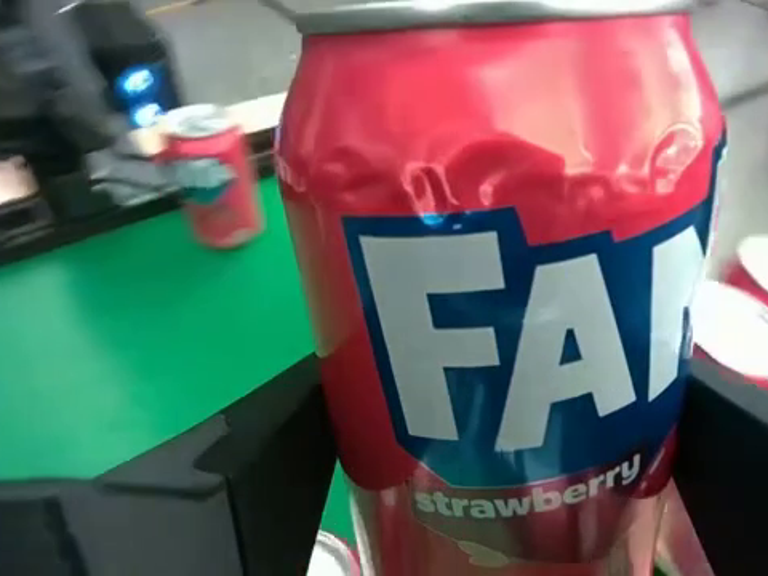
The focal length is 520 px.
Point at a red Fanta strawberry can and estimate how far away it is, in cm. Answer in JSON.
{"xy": [503, 128], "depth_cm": 5.1}
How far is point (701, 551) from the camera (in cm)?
27.1
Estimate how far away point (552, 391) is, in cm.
6.2
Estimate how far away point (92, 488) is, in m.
0.041
